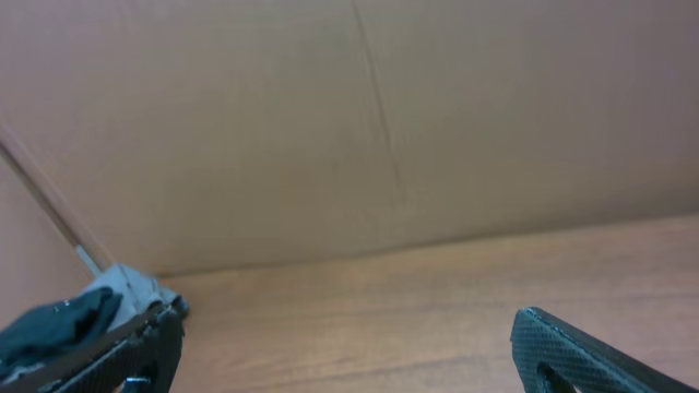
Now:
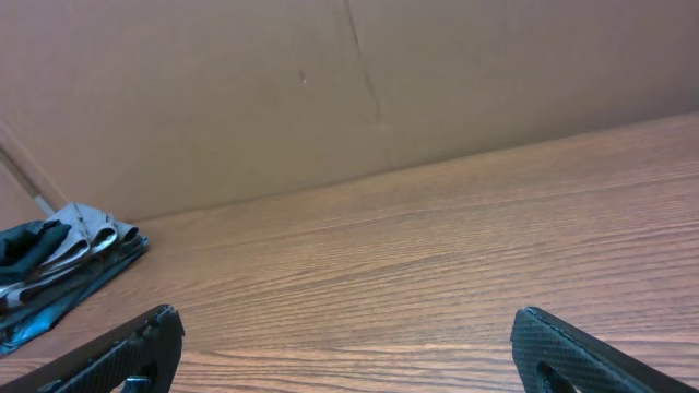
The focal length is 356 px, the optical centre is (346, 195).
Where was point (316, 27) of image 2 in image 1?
[351, 129]
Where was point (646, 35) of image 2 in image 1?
[649, 149]
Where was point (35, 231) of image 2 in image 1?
[95, 307]
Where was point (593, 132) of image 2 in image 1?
[602, 225]
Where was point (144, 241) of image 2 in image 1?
[185, 306]
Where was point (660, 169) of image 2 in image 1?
[663, 281]
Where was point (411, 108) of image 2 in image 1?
[435, 197]
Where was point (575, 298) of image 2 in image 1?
out of view
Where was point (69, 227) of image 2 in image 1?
[121, 297]
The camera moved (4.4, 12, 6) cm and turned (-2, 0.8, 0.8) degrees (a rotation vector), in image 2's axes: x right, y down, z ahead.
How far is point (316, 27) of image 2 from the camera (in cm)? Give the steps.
Match in image 1: (351, 129)
Lens distortion: small
Corrected for the turn = (351, 129) rotated by (2, -0.8, -0.8) degrees = (345, 116)
Parallax in y = 116 - 27 = 89 px
Pixels from centre = 116 - 195 = -79 px
Depth = (focal length · move down - pixels from centre · move ahead) / parallax = (356 · 12 - (-79) · 6) / 89 = (4272 - (-474)) / 89 = 4746 / 89 = 53.3 cm
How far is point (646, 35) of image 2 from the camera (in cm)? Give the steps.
Match in image 1: (649, 149)
Lens distortion: small
Corrected for the turn = (649, 149) rotated by (2, -0.8, -0.8) degrees = (641, 133)
Parallax in y = 133 - 35 = 98 px
Pixels from centre = 133 - 195 = -62 px
Depth = (focal length · move down - pixels from centre · move ahead) / parallax = (356 · 12 - (-62) · 6) / 98 = (4272 - (-372)) / 98 = 4644 / 98 = 47.4 cm
